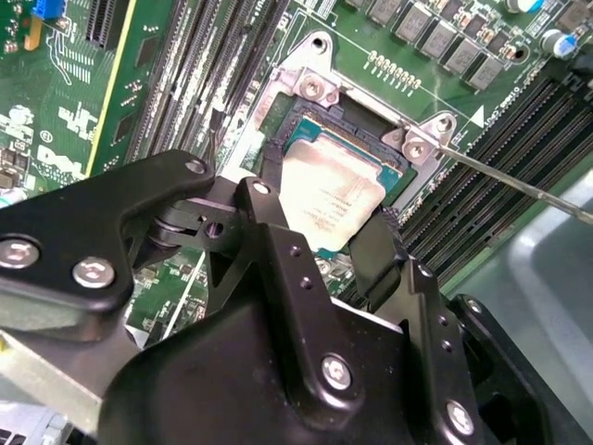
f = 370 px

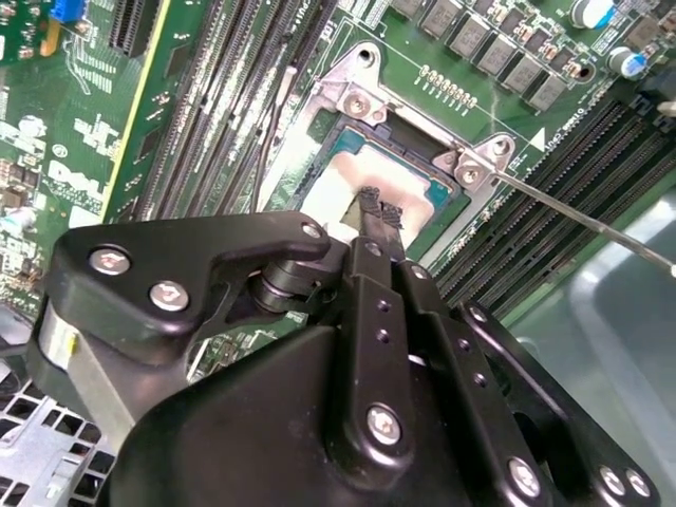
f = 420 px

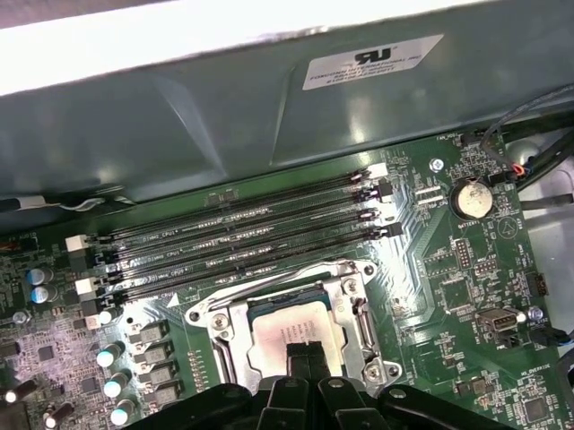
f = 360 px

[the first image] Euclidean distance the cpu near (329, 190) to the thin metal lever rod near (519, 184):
0.066 m
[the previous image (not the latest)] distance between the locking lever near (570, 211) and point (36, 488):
0.274 m
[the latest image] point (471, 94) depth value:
0.134 m
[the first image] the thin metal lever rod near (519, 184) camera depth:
0.100 m
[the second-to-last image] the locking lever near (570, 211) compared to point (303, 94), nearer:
The locking lever near (570, 211)
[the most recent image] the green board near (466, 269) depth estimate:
0.196 m
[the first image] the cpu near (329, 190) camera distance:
0.145 m
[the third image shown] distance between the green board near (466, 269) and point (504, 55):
0.129 m
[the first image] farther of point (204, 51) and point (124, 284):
Point (204, 51)
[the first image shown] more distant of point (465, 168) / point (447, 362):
Point (465, 168)
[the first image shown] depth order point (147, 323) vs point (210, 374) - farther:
Point (147, 323)
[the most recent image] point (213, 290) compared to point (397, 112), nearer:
Point (397, 112)
